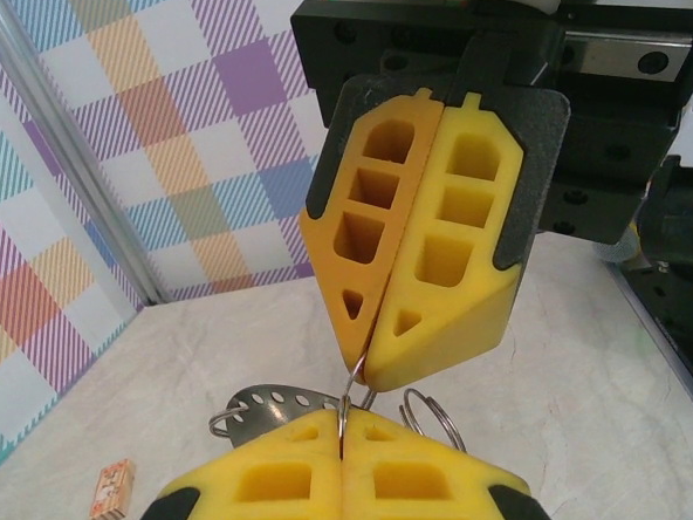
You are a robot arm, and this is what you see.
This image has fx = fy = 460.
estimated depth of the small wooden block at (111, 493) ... 41.4 centimeters.
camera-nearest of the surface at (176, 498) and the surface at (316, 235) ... The surface at (176, 498).
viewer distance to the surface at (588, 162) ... 13.0 centimeters.
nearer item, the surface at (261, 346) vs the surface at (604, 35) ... The surface at (604, 35).
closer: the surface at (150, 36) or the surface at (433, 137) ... The surface at (433, 137).
